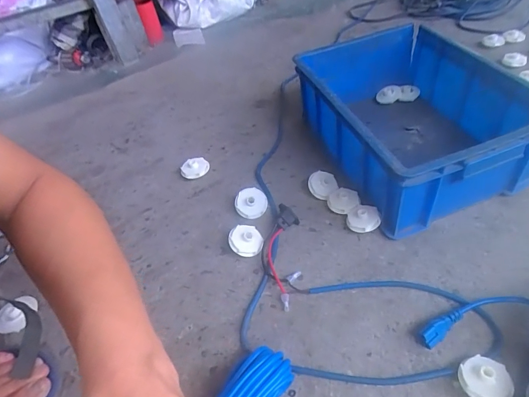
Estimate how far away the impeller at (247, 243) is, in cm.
55.5
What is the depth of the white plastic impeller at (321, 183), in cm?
62.6
